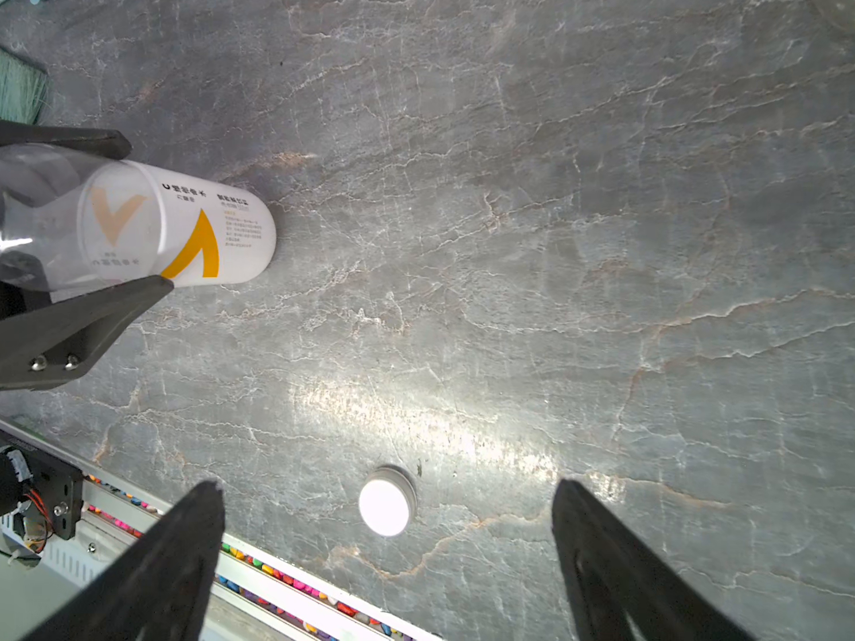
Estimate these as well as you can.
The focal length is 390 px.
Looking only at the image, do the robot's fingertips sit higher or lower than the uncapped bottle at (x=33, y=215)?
Lower.
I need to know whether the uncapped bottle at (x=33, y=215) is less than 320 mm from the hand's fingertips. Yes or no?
Yes.
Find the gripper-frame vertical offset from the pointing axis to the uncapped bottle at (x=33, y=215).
45 mm up.
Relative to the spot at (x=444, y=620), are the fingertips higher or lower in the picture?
Higher.
